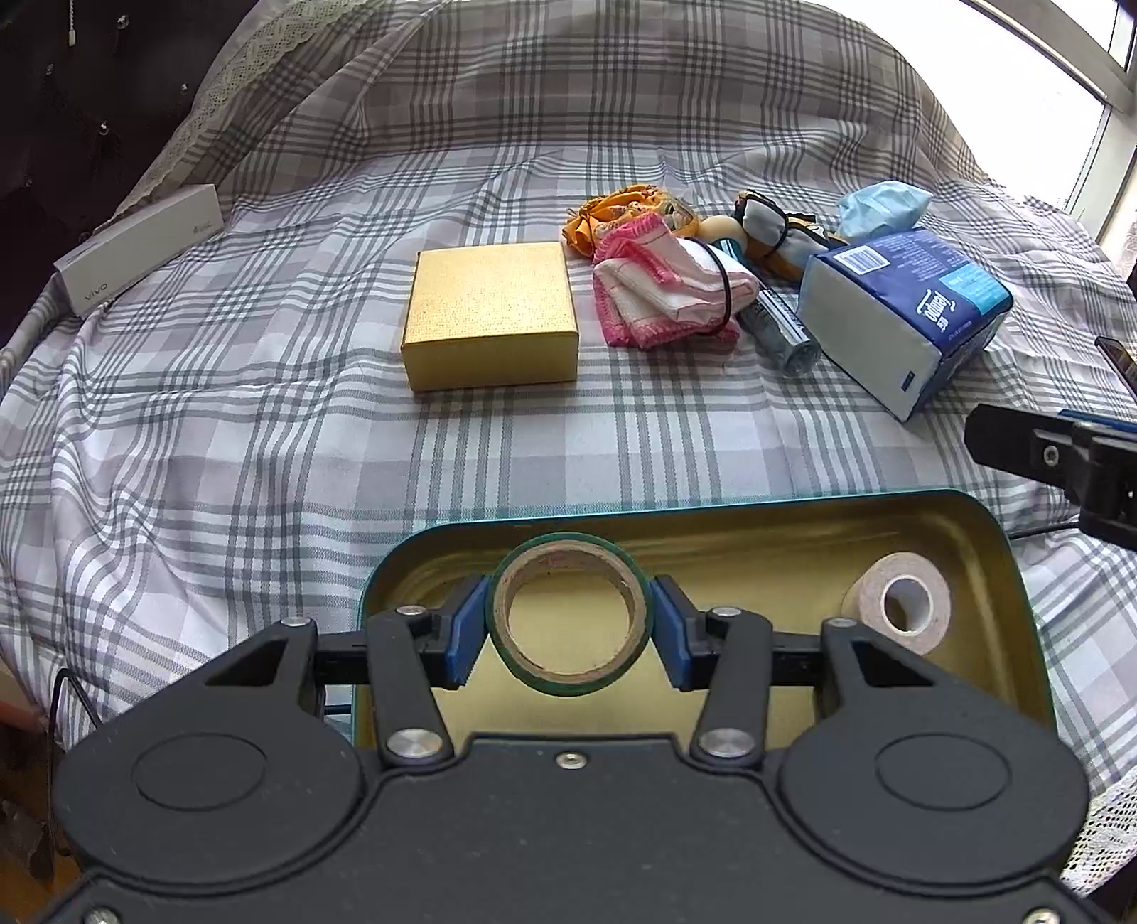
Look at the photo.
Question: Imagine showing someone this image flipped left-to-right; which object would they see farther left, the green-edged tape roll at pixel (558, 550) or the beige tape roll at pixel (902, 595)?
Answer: the beige tape roll

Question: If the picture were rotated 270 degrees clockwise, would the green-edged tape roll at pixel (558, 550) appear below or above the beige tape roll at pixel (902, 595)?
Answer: below

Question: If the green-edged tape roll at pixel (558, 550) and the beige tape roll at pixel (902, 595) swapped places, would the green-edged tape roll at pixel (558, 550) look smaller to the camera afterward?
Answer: yes

